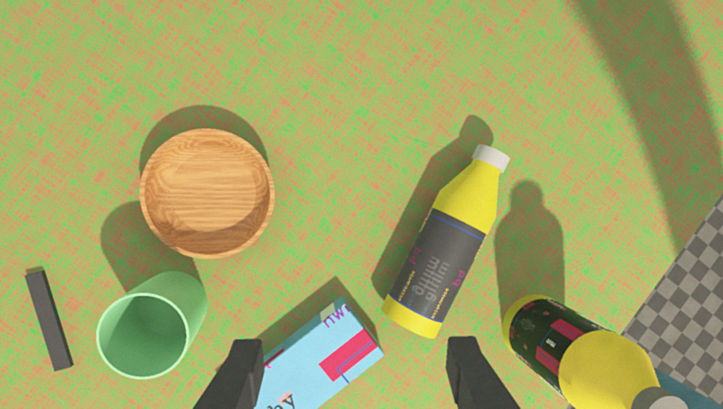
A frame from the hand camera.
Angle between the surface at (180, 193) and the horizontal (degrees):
0
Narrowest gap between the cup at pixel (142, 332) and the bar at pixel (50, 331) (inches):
2.5
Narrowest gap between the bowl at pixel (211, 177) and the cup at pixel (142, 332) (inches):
0.8
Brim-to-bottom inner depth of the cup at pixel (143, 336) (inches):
3.0
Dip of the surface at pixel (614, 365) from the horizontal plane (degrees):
60
